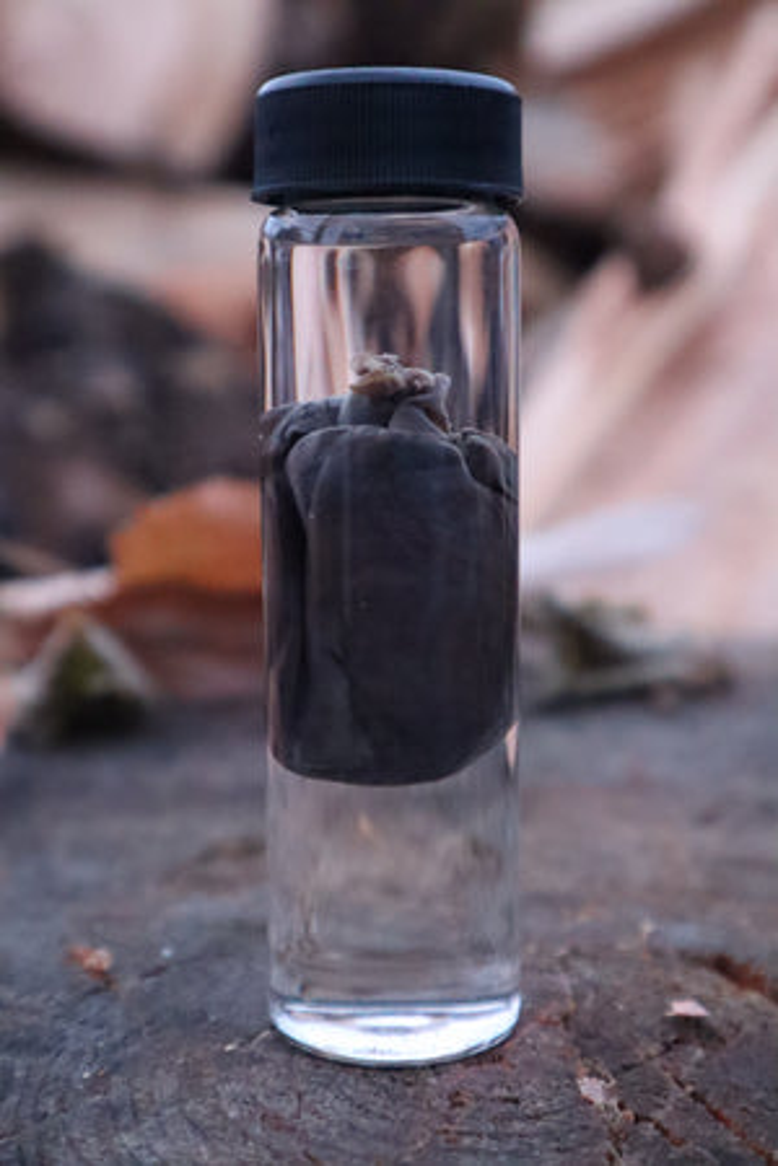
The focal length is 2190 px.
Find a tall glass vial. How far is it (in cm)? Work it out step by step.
Position in the image: (387, 560)
Edges: (387, 71), (395, 1058)
Size in pixels = √((395 - 387)² + (1058 - 71)²) = 987 px
Real size ≈ 9.7 cm
Depth = focal length · real size / size in pixels = 2190 · 9.7 / 987 = 21.5 cm
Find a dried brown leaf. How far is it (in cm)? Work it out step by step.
Position in the image: (193, 540)
Edges: (112, 558), (258, 524)
Size in pixels = √((258 - 112)² + (558 - 524)²) = 150 px
Real size ≈ 2.2 cm
Depth = focal length · real size / size in pixels = 2190 · 2.2 / 150 = 32.1 cm
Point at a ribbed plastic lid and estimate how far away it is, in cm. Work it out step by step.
Position in the image: (387, 136)
Edges: (255, 136), (519, 133)
Size in pixels = √((519 - 255)² + (136 - 133)²) = 264 px
Real size ≈ 2.5 cm
Depth = focal length · real size / size in pixels = 2190 · 2.5 / 264 = 20.7 cm
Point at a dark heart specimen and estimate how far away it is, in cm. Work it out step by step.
Position in the image: (390, 584)
Edges: (385, 356), (390, 781)
Size in pixels = √((390 - 385)² + (781 - 356)²) = 425 px
Real size ≈ 4.1 cm
Depth = focal length · real size / size in pixels = 2190 · 4.1 / 425 = 21.1 cm
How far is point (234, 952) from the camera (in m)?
0.236
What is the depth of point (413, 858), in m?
0.244
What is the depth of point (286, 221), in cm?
22.0
